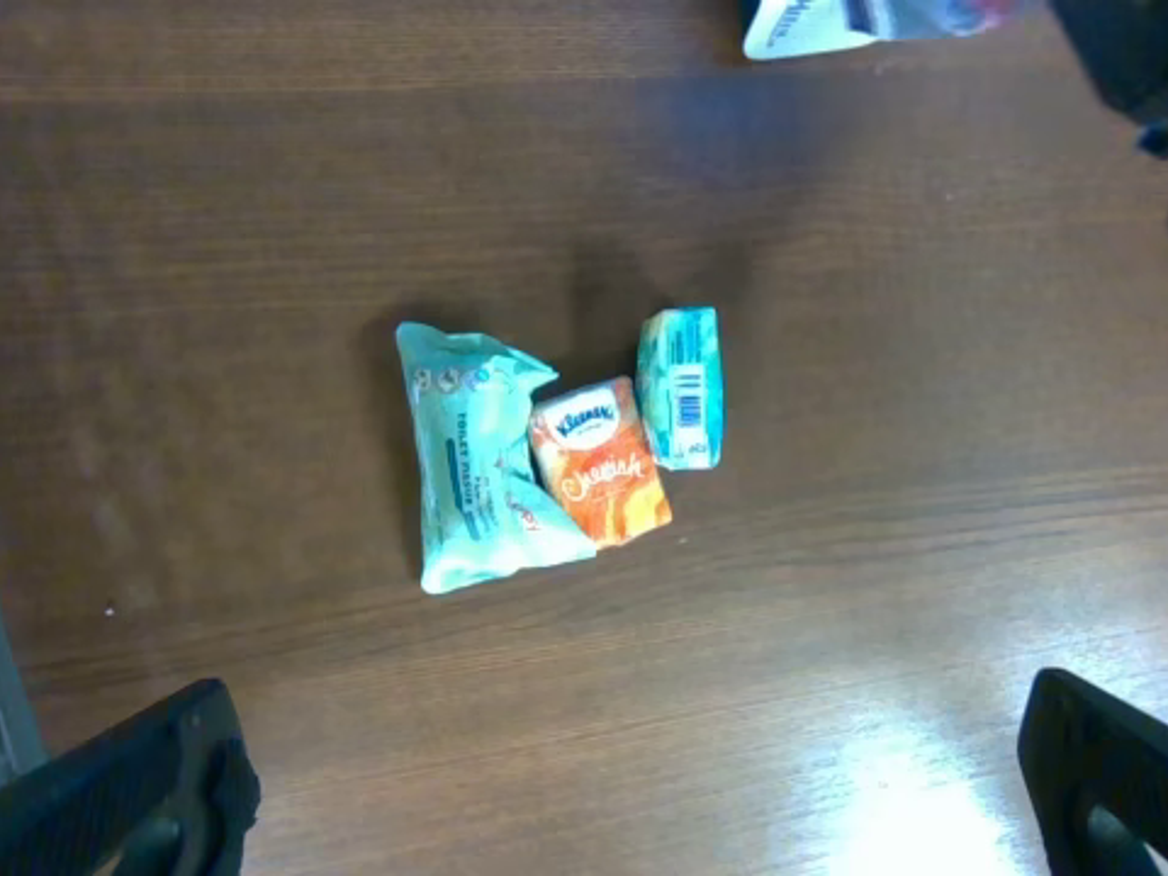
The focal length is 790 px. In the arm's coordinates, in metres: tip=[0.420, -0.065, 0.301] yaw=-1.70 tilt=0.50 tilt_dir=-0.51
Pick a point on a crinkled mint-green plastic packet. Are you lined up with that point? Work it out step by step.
Crinkled mint-green plastic packet: pixel (502, 531)
Going straight down, the gripper lands at: (517, 516)
Gap right in the picture ≈ -0.006 m
Gap up in the picture ≈ -0.007 m
Picture right, in the arm's axes = (cos(yaw), sin(yaw)) = (cos(-1.70), sin(-1.70)) = (-0.129, -0.992)
Picture up, in the arm's axes = (-sin(yaw), cos(yaw)) = (0.992, -0.129)
Move = gap right · picture right + gap up · picture up = -0.006 · (-0.129, -0.992) + (-0.007) · (0.992, -0.129) = (-0.006, 0.007) m
Target = tip + move = (0.420, -0.065) + (-0.006, 0.007) = (0.414, -0.058) m
Length of the move = √((-0.006)² + 0.007²) = 0.009 m
Lined up (within 0.02 m)? 0.009 < 0.02, so yes
